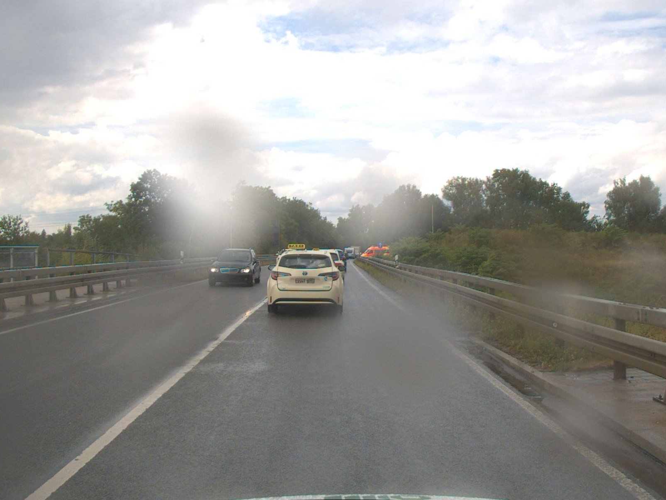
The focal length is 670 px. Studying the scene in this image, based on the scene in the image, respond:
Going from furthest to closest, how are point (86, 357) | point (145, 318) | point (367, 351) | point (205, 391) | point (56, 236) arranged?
point (56, 236), point (145, 318), point (367, 351), point (86, 357), point (205, 391)

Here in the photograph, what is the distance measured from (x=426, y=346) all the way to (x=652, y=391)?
4342mm

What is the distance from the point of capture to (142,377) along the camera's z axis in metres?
8.01

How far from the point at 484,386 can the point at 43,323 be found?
922 centimetres

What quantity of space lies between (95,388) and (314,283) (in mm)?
7732

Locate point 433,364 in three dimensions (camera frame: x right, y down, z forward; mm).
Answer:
(1387, 1499, 9235)

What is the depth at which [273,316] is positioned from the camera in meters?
14.9

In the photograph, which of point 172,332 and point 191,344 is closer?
point 191,344

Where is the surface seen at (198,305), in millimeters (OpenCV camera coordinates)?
(-3515, 1386, 17653)

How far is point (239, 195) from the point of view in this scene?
77527mm

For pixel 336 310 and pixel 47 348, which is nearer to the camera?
pixel 47 348

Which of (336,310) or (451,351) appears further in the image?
(336,310)

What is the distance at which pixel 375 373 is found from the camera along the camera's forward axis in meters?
8.51

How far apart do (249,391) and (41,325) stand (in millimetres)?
7299

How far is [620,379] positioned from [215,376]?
4.70 metres

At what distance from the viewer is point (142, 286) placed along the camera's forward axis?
77.3 feet

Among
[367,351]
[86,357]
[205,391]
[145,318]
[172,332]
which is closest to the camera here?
[205,391]

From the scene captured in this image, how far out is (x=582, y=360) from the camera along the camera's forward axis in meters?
8.79

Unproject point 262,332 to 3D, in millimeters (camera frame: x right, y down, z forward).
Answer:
(-1278, 1422, 12141)

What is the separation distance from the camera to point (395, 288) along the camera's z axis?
84.9 ft

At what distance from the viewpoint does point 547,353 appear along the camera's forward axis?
9205mm

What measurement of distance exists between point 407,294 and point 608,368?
1392 cm

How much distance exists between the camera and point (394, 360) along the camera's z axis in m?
9.45
